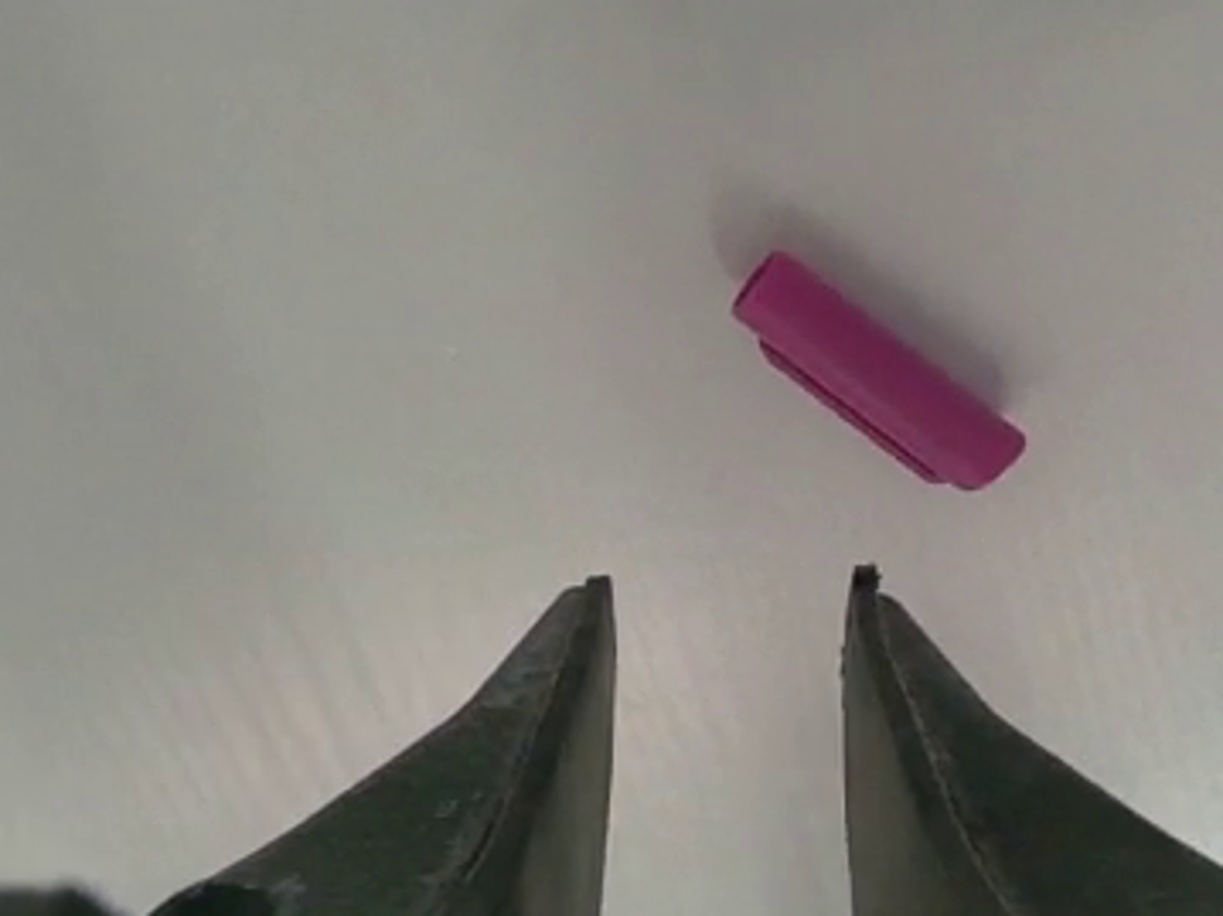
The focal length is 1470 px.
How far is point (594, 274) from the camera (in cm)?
19.7
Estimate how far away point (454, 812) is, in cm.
8.8
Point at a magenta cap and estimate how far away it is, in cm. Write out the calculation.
Location: (877, 383)
Opposite edges: (746, 281), (997, 474)
Span in pixels = √((997 − 746)² + (474 − 281)²) = 317 px
Physical span ≈ 4.2 cm
Distance = focal length × physical span ÷ span in pixels = 1470 × 4.2 ÷ 317 = 19.5 cm
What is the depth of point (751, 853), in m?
0.238
